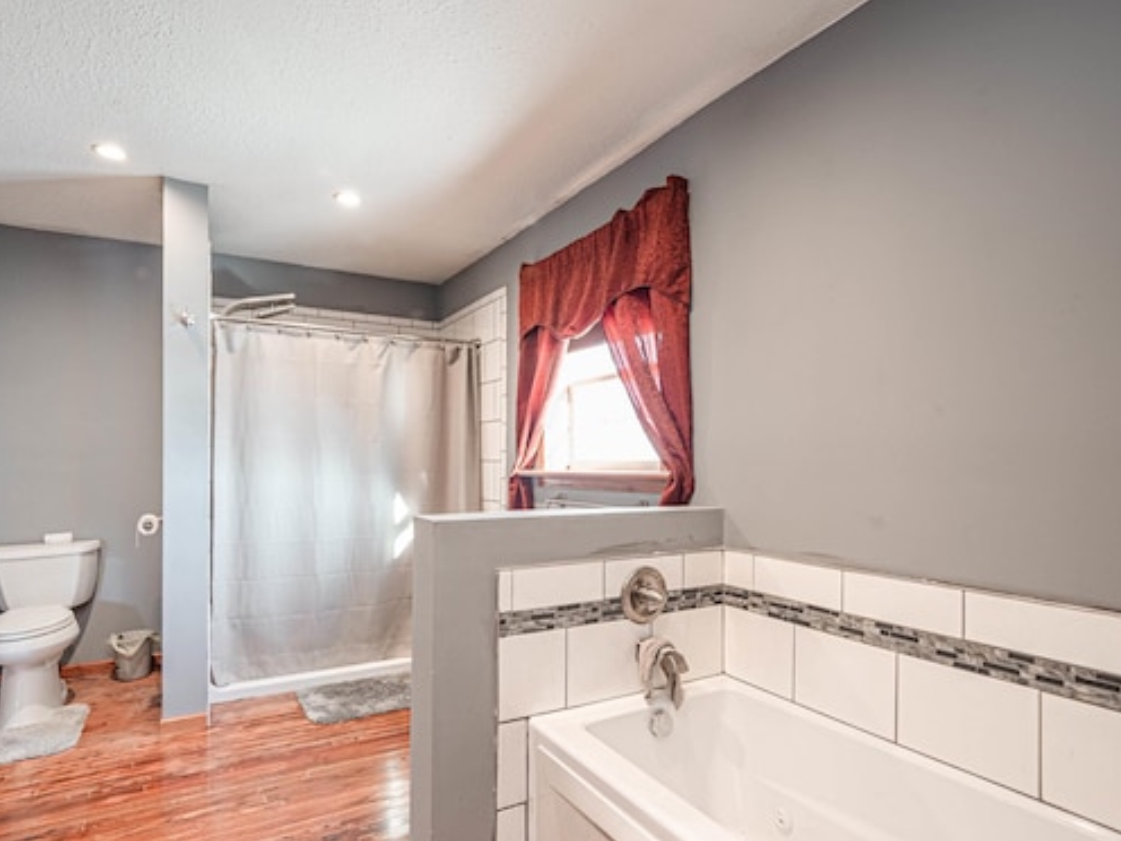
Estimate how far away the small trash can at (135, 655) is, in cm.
321.7
